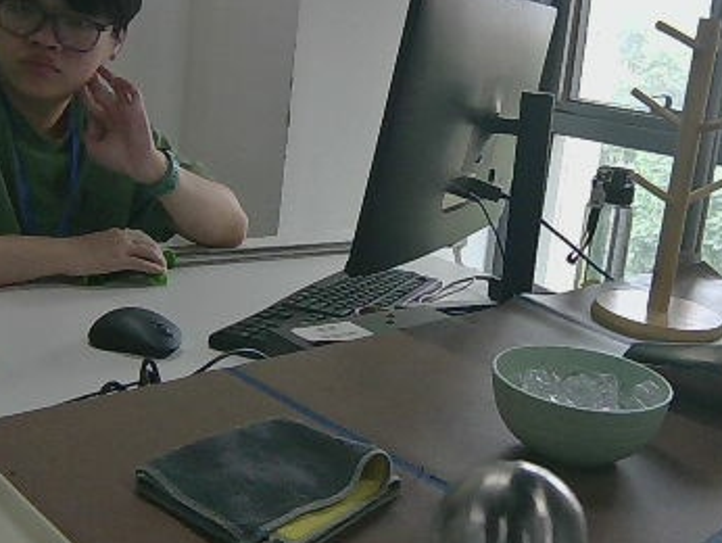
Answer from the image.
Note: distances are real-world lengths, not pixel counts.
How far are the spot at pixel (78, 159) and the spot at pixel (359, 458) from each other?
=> 96.5 cm.
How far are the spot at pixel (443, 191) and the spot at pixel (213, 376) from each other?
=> 43.8 cm.
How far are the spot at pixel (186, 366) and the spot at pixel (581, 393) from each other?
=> 50.3 cm.
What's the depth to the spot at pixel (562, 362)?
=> 78.0 cm.
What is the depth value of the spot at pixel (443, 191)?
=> 114.3 cm.
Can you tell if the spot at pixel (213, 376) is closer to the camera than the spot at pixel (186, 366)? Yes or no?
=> Yes.
